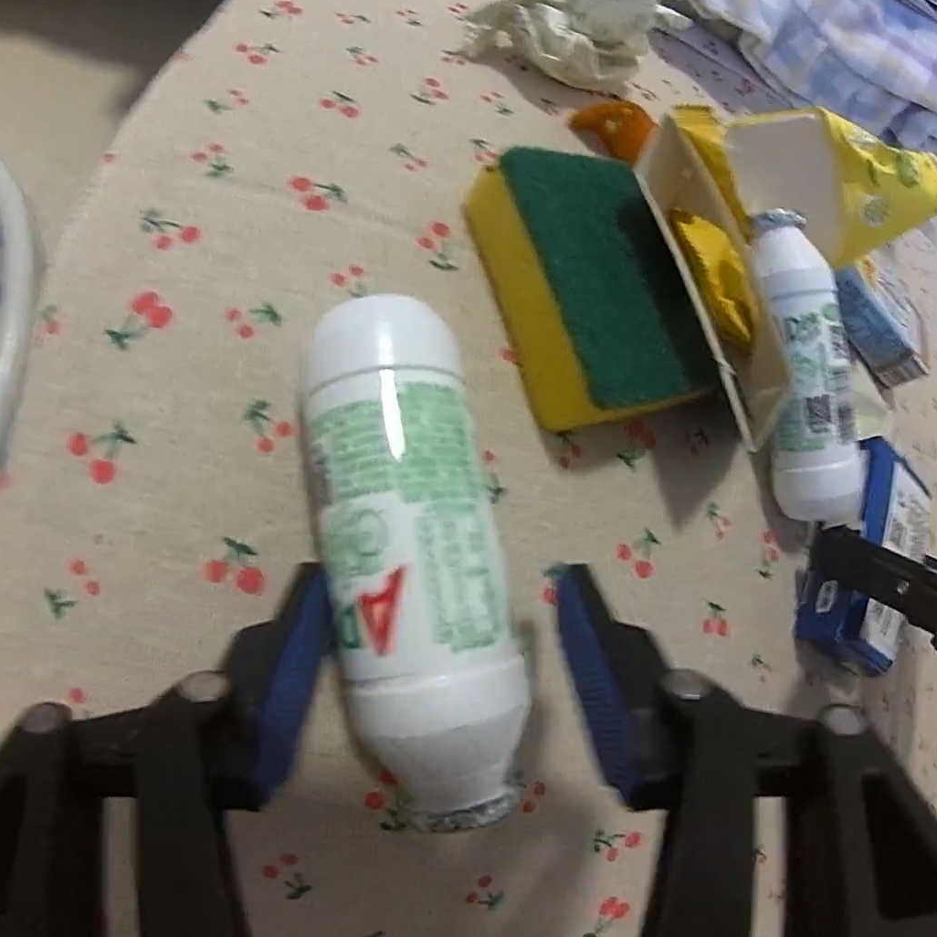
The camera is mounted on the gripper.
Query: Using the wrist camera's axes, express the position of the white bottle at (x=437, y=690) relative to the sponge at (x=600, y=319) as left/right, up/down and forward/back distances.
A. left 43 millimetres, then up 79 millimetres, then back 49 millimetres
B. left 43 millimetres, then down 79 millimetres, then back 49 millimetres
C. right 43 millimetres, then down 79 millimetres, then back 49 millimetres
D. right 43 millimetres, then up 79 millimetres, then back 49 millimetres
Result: B
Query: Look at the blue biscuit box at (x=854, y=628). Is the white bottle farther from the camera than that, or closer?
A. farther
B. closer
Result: B
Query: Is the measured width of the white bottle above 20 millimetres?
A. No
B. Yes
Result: B
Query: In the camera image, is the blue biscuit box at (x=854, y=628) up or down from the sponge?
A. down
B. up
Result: A
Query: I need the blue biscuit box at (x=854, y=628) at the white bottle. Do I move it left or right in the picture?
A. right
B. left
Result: B
